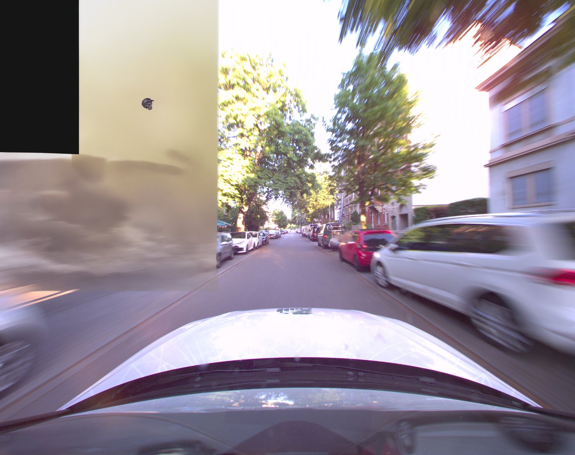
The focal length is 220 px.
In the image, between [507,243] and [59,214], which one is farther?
[59,214]

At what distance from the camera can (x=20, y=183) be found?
257 inches

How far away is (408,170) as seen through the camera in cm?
1072

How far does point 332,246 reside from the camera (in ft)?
48.1

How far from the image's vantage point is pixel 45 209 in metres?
6.96

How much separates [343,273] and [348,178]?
9.60 meters

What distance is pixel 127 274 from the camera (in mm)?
7505

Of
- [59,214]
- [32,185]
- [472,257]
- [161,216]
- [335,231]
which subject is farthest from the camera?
[161,216]

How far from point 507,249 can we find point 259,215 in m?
32.0

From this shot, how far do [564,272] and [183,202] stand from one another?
19464 mm

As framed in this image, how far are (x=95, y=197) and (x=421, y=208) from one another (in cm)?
2243

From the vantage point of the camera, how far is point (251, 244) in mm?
15808

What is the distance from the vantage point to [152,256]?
40.2ft

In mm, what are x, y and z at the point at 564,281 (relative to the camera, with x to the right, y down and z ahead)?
(2748, 545, 2166)

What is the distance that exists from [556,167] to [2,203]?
2052 centimetres

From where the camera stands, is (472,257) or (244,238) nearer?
(472,257)

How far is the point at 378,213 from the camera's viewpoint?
30658mm

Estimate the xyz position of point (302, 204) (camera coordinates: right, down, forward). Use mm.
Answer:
(2246, -4202, 42431)

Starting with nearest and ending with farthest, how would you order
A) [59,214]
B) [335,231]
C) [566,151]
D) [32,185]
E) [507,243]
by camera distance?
1. [507,243]
2. [32,185]
3. [59,214]
4. [566,151]
5. [335,231]

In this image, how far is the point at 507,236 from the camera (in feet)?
8.56

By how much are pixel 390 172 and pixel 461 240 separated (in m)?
8.71

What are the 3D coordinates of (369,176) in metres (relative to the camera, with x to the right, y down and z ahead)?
(4.39, -2.78, 12.10)

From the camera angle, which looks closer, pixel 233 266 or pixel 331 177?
pixel 233 266
